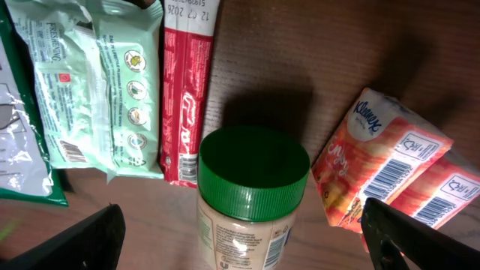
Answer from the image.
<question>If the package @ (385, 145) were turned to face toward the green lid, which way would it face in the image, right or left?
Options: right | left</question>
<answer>left</answer>
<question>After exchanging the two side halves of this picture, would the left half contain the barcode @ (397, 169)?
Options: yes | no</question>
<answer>yes</answer>
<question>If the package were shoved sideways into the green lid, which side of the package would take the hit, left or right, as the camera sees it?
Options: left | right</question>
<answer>left</answer>
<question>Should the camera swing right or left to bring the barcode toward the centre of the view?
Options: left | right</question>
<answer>right</answer>
